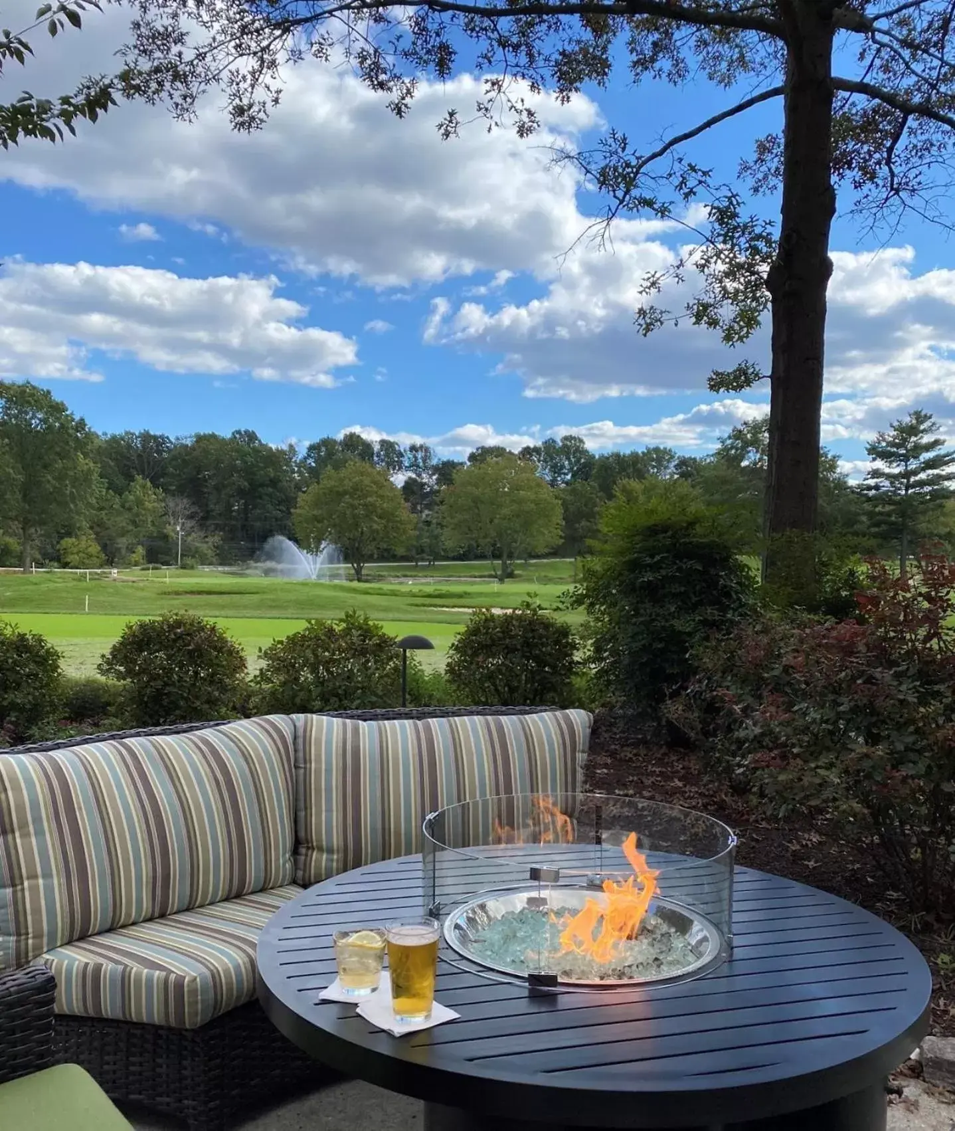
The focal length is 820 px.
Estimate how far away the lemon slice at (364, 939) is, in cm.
131.4
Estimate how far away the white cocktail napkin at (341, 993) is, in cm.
128.8
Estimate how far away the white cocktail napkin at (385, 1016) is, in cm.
122.6
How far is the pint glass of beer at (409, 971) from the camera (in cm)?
120.3
